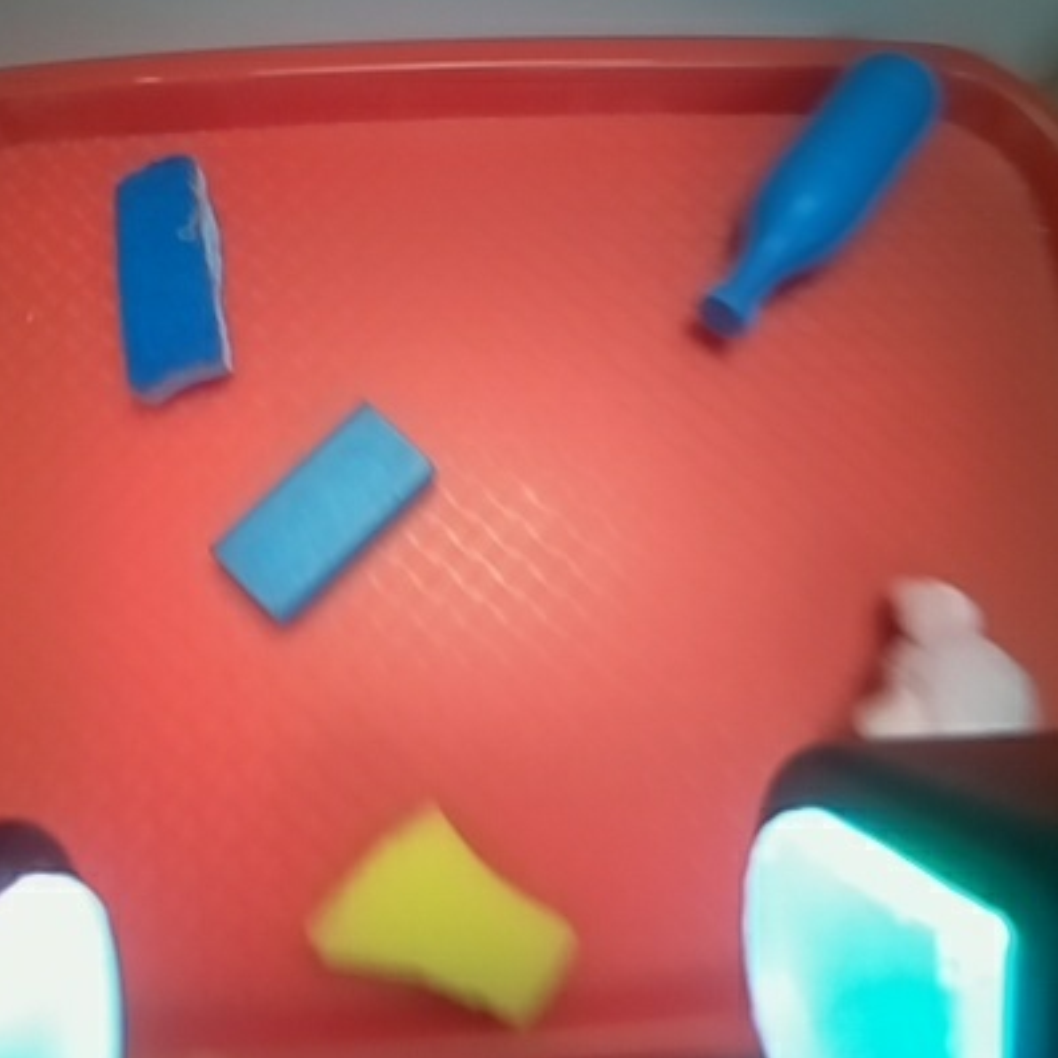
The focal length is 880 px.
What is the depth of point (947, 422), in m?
0.27
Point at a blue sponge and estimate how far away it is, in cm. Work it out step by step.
Pixel: (355, 483)
Opposite edges: (246, 590), (401, 435)
Size in the image = sqrt((401 - 246)**2 + (590 - 435)**2) = 219 px
Actual size ~ 6.1 cm
Depth = focal length * actual size / size in the image = 880 * 6.1 / 219 = 24.5 cm
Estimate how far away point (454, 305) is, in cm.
26.9
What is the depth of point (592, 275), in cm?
27.3
